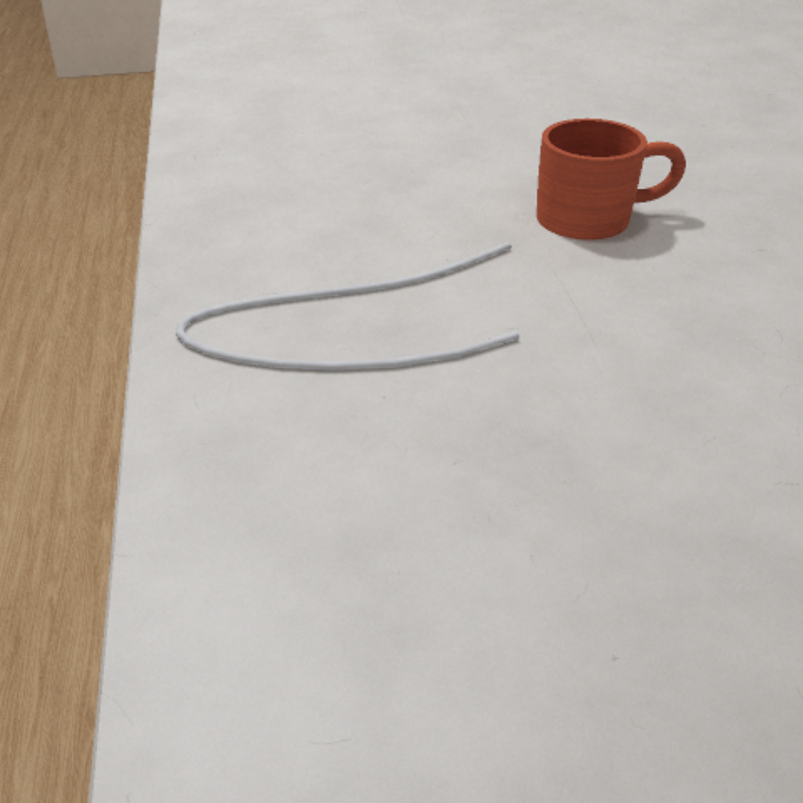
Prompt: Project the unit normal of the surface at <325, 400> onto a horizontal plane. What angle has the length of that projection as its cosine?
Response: 90 degrees.

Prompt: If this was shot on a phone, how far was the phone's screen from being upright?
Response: 39 degrees.

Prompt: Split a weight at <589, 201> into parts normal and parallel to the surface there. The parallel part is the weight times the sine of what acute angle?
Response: 88 degrees.

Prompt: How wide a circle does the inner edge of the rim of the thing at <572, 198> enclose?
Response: 6 centimeters.

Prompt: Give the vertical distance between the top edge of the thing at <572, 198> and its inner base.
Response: 6 centimeters.

